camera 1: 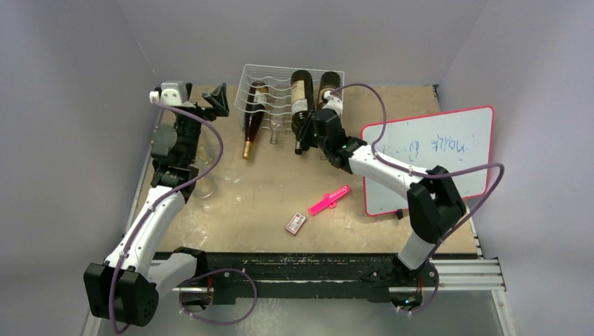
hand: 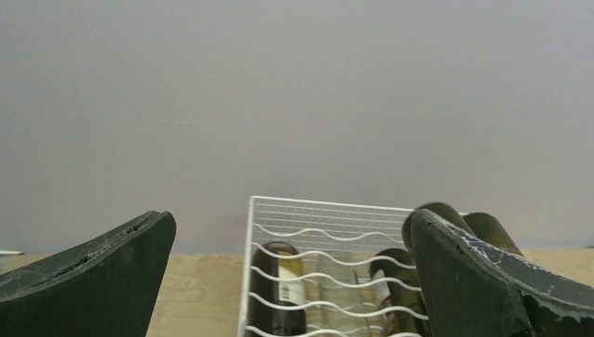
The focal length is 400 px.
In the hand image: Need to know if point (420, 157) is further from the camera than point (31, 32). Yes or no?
yes
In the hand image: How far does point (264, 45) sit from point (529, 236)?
643 millimetres
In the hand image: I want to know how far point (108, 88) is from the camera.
497 millimetres
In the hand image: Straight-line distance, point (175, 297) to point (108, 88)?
301 millimetres
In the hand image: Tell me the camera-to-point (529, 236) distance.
776 millimetres
